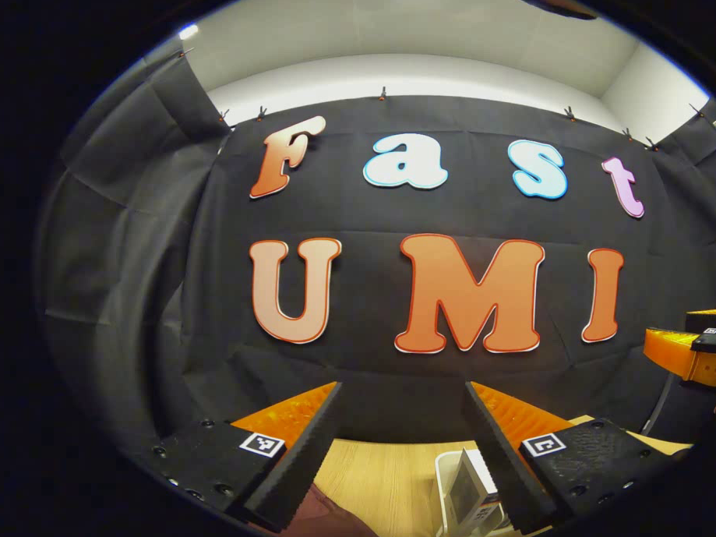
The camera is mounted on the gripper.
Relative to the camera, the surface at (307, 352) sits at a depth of 64.2 cm.
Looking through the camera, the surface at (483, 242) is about 54.5 cm away.
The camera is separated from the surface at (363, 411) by 59.9 cm.
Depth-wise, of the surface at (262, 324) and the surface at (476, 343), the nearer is the surface at (476, 343).
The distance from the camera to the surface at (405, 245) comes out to 58.0 cm.
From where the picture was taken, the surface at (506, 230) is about 53.9 cm away.
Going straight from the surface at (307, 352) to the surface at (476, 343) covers 44.3 cm.
